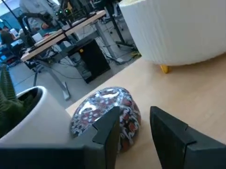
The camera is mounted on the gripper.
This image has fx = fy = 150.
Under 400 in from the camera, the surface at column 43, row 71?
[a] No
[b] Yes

b

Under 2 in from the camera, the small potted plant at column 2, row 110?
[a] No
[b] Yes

a

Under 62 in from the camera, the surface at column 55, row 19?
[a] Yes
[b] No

b

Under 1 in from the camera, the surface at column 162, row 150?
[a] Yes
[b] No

b

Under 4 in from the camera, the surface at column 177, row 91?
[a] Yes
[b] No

b

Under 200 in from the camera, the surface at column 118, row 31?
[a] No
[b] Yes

b

